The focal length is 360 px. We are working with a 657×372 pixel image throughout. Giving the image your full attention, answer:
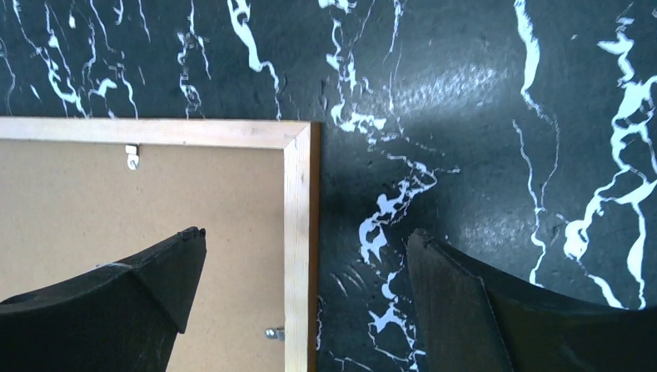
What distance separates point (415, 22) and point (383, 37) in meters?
0.018

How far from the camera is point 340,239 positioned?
0.715 ft

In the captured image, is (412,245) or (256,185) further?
(256,185)

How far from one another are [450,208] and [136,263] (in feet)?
0.520

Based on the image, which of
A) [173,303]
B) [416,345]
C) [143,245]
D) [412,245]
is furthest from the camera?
[143,245]

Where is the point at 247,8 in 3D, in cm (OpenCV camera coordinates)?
(-4.7, -10.3, 21.0)

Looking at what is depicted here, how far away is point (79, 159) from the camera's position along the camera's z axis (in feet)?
0.795

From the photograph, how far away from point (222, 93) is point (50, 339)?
180 mm

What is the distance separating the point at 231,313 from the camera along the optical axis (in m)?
0.232

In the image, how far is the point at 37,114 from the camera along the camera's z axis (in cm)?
25.7

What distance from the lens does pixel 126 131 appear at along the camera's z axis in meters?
0.218

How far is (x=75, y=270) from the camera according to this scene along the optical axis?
0.257 m

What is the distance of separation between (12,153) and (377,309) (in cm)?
27.9

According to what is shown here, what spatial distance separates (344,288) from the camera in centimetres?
22.2

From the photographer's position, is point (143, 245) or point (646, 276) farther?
point (143, 245)

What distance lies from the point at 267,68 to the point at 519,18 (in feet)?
0.441

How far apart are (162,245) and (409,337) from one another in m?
0.161

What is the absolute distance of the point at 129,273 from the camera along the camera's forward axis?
92mm

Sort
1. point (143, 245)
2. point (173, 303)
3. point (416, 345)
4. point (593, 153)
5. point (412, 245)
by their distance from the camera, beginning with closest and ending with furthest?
point (173, 303) < point (412, 245) < point (593, 153) < point (416, 345) < point (143, 245)

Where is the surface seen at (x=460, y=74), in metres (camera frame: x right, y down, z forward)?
(0.068, -0.058, 0.190)

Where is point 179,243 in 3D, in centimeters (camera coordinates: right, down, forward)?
(-5.1, 2.0, 12.2)

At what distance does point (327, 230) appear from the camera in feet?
0.719
